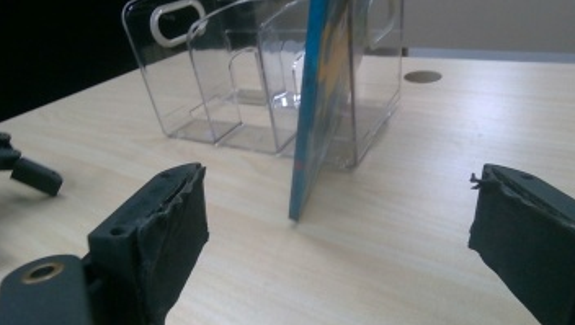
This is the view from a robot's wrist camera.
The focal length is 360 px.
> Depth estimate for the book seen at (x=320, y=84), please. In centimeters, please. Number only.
20.9
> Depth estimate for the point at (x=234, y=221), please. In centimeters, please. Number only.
28.2
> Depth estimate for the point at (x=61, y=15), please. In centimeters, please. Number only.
125.8
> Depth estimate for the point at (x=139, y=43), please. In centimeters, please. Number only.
37.2
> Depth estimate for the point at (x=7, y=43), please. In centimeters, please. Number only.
115.0
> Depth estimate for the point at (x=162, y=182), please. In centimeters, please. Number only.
8.6
